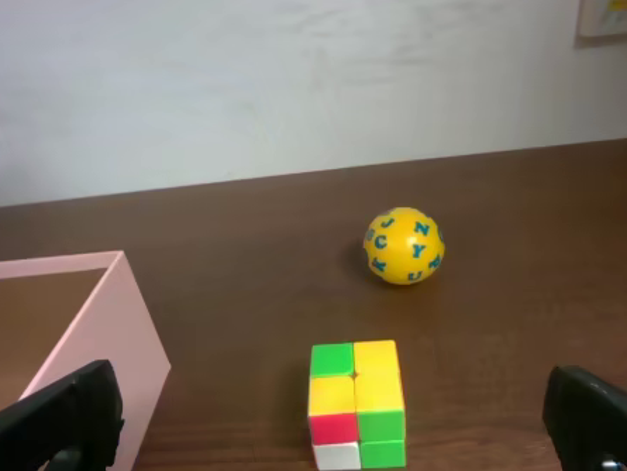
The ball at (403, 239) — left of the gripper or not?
No.

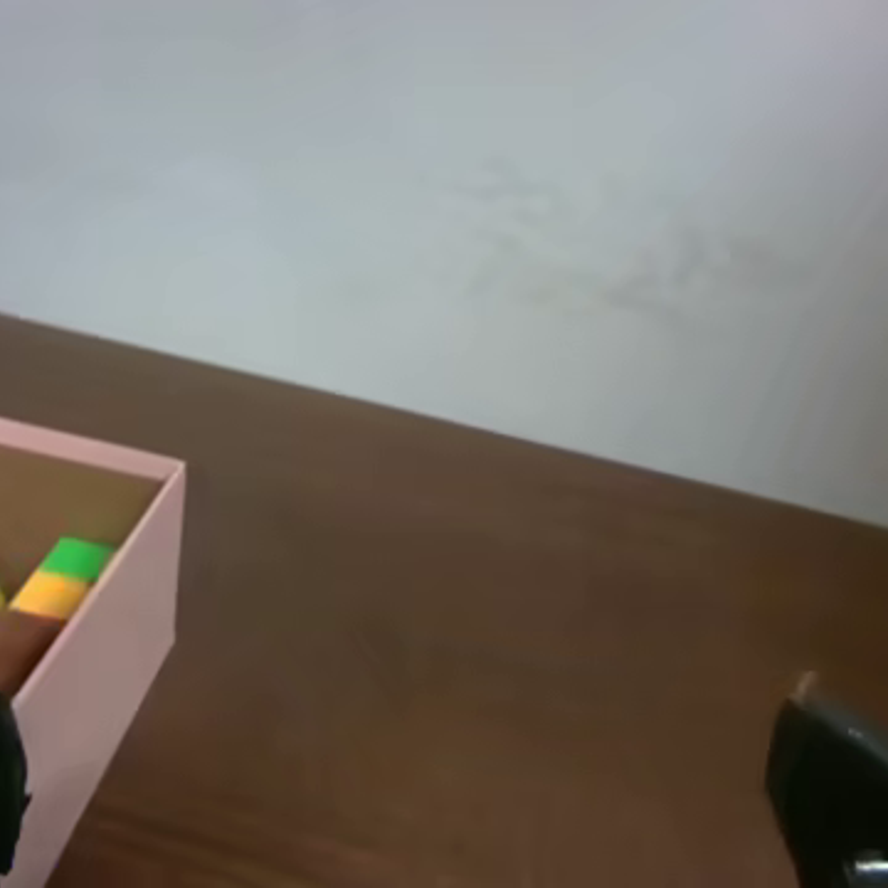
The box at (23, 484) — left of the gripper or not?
Yes.

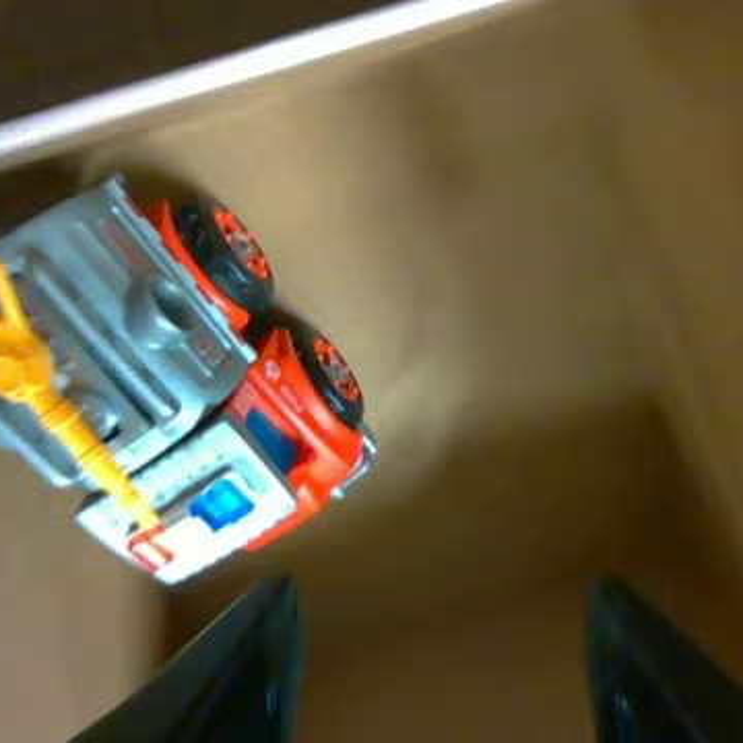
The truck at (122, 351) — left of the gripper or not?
Yes.

